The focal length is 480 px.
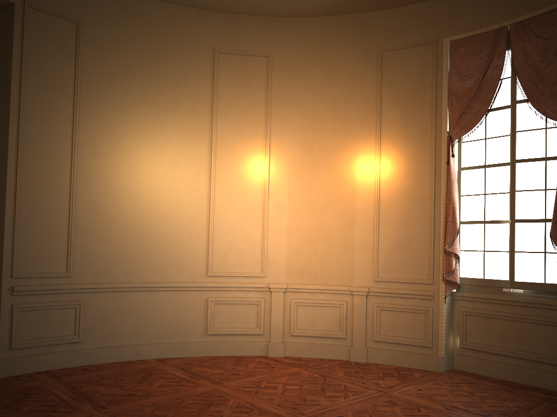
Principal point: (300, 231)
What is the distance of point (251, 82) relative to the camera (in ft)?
19.8

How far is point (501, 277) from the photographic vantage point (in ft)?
17.0

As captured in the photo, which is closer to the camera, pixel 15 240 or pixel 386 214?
pixel 15 240

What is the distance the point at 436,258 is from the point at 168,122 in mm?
3524

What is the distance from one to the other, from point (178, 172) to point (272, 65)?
1792 mm

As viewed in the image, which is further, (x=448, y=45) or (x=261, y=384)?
(x=448, y=45)

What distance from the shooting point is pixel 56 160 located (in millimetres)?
5123

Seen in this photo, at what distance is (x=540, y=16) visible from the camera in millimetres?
4810

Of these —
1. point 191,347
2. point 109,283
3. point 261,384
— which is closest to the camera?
point 261,384

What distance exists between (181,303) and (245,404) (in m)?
2.03

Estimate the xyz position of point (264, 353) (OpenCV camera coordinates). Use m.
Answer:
(-0.45, 1.51, 5.92)

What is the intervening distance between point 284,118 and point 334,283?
2.16m

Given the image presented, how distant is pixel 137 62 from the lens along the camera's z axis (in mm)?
5643

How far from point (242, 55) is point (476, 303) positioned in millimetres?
4101

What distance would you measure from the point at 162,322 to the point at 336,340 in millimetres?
2092

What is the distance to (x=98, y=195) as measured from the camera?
539 centimetres

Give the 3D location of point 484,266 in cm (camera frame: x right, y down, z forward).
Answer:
(203, 40, 532)

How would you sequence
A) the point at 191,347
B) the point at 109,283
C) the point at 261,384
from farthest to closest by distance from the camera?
the point at 191,347 > the point at 109,283 > the point at 261,384

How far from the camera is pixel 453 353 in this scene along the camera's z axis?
5.54 m

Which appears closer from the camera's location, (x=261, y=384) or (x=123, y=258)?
(x=261, y=384)

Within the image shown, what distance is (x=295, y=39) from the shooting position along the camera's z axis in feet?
20.0

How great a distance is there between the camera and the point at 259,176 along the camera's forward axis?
6022 mm

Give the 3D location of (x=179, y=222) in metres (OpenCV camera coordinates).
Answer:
(-1.46, -0.09, 5.81)
